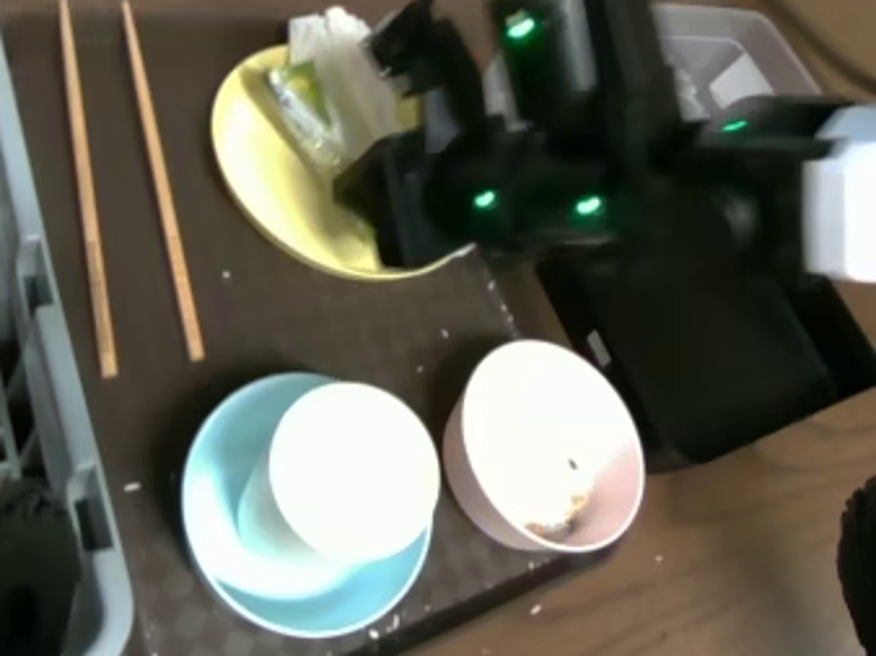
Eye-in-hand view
For the light blue bowl at (304,602) to come early in a sideways sweep across the picture, which side should the sweep start on, left or right?
1: left 2: right
Answer:
1: left
Would a small rightward step of the gripper, as seen by the wrist camera, shrink its side-to-side gap to the white cup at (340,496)?
1: yes 2: no
Answer:
2: no
